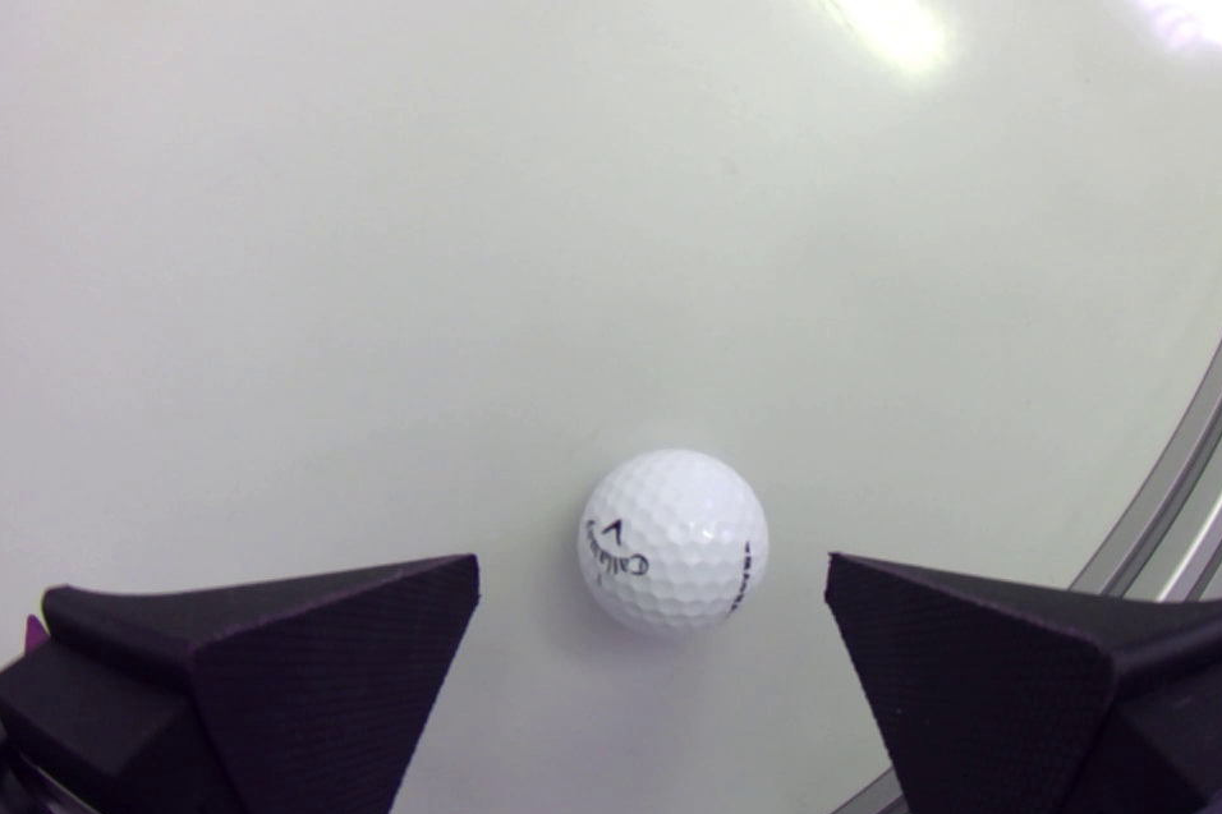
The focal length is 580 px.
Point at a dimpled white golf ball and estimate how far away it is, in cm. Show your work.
Pixel: (670, 528)
Endpoints: (578, 542), (767, 542)
Apparent size = 767 - 578 = 189 px
Real size ≈ 4.0 cm
Distance = focal length * real size / apparent size = 580 * 4.0 / 189 = 12.3 cm
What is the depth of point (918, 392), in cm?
15.0
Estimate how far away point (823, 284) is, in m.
0.146
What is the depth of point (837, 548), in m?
0.156
